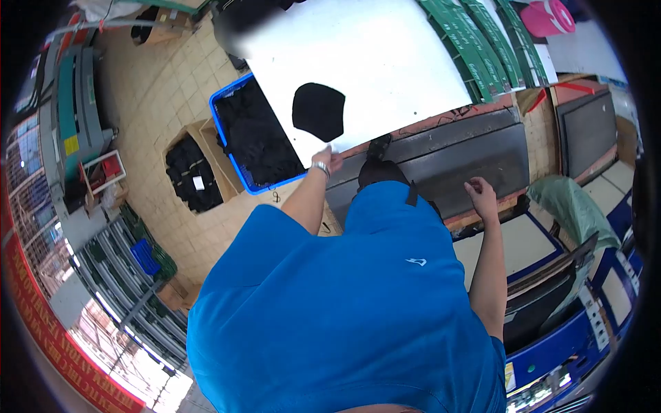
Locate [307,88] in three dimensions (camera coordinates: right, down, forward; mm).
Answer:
(-63, -399, 630)

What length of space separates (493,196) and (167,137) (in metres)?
2.453

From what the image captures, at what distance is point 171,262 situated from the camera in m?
2.388

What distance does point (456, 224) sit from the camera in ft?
4.660

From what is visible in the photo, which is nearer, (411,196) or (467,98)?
(411,196)

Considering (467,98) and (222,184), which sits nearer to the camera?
(467,98)

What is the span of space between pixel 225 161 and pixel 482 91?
131.6cm

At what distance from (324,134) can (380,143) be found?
2.184ft

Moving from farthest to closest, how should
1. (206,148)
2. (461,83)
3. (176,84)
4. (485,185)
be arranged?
(176,84)
(206,148)
(461,83)
(485,185)

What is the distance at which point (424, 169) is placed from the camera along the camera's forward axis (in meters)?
1.274

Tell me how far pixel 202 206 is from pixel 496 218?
1.559 meters

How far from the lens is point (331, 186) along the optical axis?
1.482 meters

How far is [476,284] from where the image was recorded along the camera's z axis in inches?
13.57

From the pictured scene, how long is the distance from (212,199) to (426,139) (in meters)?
1.395

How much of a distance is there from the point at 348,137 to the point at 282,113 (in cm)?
25.0

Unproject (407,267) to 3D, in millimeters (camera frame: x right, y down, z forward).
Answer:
(90, 68, 218)

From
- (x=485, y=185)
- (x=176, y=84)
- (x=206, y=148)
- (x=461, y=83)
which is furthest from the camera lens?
(x=176, y=84)

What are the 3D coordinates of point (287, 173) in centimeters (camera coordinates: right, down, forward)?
(-19.6, -17.2, 104.9)

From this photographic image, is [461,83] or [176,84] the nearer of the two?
[461,83]

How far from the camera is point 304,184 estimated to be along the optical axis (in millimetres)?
483

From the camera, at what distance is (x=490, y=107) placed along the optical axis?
0.911 m

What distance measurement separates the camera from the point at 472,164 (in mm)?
1156

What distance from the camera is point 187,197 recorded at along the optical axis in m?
1.249
